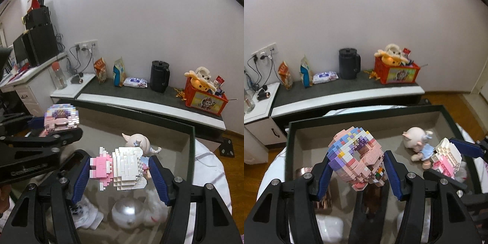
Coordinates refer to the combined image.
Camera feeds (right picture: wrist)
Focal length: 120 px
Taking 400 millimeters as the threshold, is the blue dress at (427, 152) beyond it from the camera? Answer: no
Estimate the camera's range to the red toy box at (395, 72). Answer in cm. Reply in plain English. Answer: The distance from the camera to the red toy box at (395, 72) is 78.4 centimeters.
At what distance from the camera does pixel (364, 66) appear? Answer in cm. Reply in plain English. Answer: Relative to the camera, pixel (364, 66) sits at a depth of 92.2 centimeters.
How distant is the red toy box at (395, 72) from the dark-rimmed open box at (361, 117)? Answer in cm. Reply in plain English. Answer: From the dark-rimmed open box at (361, 117) to the red toy box at (395, 72) it is 74.7 centimeters.
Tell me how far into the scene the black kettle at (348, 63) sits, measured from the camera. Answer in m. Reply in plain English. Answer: From where the picture was taken, the black kettle at (348, 63) is about 0.724 meters away.
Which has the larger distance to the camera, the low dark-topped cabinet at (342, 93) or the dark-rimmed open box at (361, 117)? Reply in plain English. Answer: As for the low dark-topped cabinet at (342, 93) and the dark-rimmed open box at (361, 117), the farther away is the low dark-topped cabinet.
